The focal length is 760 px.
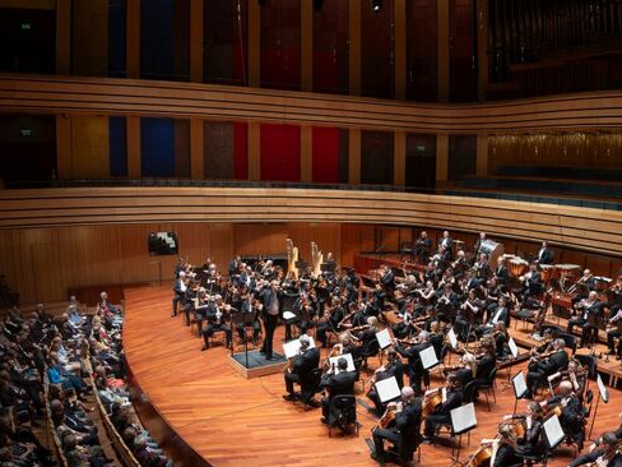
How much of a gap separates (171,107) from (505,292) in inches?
397

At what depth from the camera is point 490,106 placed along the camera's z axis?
66.8 feet

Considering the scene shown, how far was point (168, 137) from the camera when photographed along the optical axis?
19792mm

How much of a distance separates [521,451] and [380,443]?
1.54 m

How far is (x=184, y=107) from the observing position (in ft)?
62.1

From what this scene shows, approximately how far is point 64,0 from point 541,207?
12296 millimetres

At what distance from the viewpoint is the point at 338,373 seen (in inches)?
338

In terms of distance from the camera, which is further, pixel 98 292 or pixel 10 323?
pixel 98 292

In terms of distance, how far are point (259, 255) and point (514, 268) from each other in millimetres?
7105

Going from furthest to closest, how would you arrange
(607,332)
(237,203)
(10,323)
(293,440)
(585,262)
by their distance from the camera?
(237,203) > (585,262) > (10,323) > (607,332) > (293,440)

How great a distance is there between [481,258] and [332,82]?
9.70 m

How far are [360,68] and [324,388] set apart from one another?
14.6 m

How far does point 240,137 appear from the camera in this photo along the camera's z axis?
67.7 ft

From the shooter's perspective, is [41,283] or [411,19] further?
[411,19]

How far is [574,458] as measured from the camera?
7.83 m

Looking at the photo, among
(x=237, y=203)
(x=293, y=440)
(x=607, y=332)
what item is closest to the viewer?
(x=293, y=440)

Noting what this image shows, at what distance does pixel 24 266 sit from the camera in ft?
56.6

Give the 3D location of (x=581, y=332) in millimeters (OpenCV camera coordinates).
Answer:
(4084, 1499, 11409)

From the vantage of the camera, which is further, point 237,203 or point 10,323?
point 237,203

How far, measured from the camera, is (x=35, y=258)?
1742 cm

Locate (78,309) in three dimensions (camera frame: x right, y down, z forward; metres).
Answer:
(-4.69, 1.53, 15.08)

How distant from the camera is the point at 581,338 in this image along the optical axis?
11208 mm

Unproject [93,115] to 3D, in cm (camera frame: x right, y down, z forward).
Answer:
(-536, -289, 1874)
